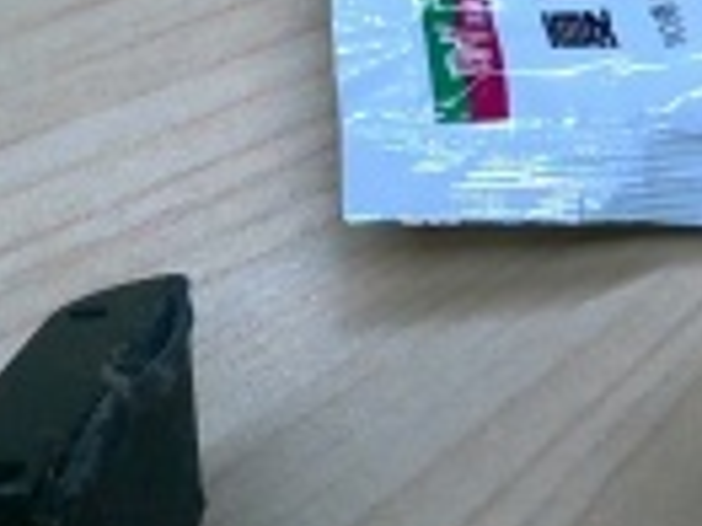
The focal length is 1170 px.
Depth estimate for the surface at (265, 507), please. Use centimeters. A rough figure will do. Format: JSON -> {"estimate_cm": 11}
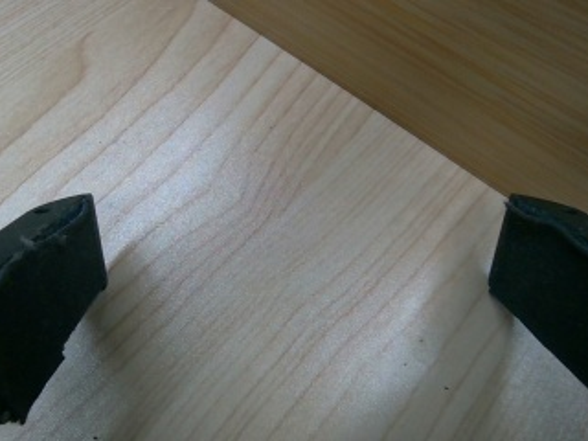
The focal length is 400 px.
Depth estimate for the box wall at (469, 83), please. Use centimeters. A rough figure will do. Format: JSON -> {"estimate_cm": 9}
